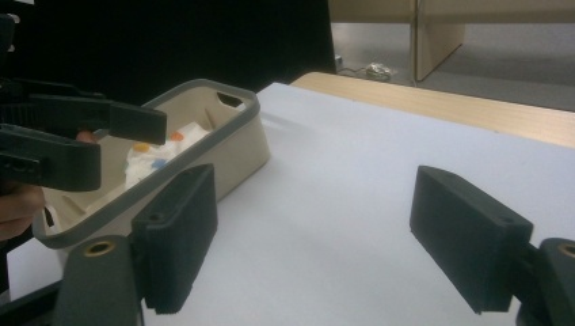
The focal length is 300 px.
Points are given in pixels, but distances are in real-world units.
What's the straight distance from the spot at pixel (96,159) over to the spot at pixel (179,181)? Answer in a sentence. The spot at pixel (96,159) and the spot at pixel (179,181) sit about 8.1 centimeters from each other.
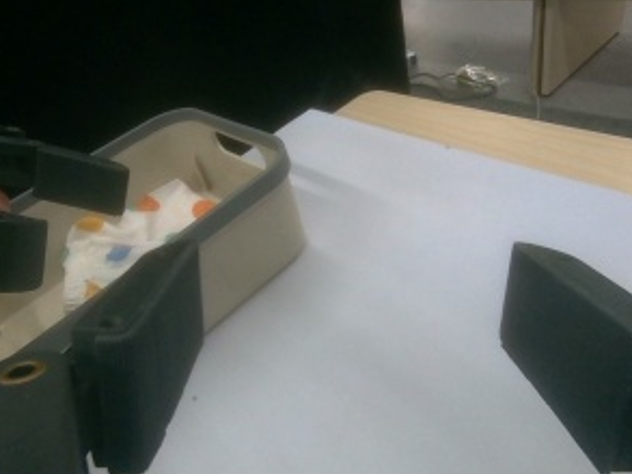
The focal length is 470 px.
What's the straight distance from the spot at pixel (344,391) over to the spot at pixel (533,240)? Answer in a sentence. The spot at pixel (344,391) and the spot at pixel (533,240) sit about 16.9 centimeters from each other.
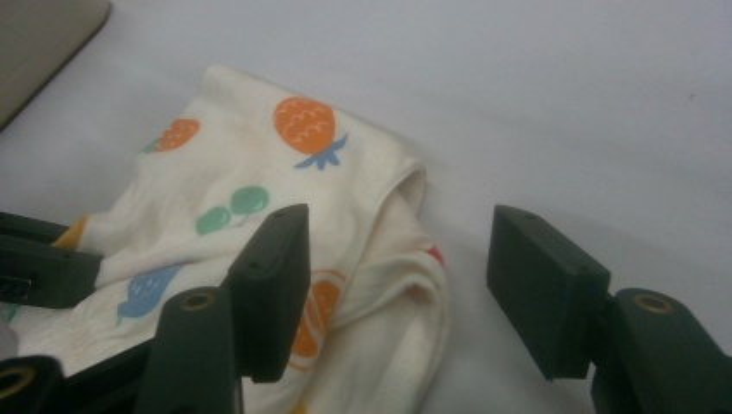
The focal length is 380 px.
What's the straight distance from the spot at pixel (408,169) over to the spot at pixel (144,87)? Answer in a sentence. The spot at pixel (408,169) and the spot at pixel (144,87) sit about 18.1 centimeters from each other.
